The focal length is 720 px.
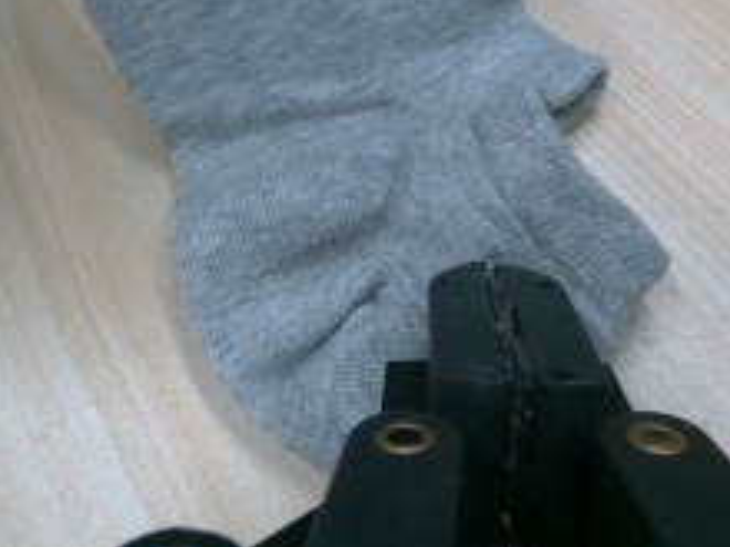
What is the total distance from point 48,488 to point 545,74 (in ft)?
0.348

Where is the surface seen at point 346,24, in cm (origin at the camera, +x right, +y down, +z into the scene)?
(-0.3, -4.8, 14.0)

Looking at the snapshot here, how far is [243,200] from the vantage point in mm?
119

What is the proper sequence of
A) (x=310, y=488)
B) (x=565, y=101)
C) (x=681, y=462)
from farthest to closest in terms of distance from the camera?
1. (x=565, y=101)
2. (x=310, y=488)
3. (x=681, y=462)

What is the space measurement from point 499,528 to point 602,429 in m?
0.018

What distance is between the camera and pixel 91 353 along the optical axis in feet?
0.411

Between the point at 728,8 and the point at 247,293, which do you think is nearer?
the point at 247,293

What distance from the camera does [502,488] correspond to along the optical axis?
7.7 cm

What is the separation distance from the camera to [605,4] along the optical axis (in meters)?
0.147

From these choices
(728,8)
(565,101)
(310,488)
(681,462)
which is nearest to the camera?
(681,462)

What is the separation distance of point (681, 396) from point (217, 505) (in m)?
0.073

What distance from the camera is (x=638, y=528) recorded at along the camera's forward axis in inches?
2.29

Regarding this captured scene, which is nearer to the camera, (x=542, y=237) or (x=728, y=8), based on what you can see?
(x=542, y=237)

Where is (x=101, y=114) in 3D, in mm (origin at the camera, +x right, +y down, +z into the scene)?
(-52, -32, 150)

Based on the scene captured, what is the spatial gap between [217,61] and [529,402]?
9.7 cm

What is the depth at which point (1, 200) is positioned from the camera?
143mm

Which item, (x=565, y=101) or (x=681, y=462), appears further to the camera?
(x=565, y=101)

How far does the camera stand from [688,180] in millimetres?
125

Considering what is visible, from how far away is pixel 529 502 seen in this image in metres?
0.074

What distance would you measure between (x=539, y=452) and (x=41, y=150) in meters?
0.118

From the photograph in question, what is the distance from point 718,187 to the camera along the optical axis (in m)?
0.124

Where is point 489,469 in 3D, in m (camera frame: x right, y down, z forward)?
(0.013, 0.021, 0.076)
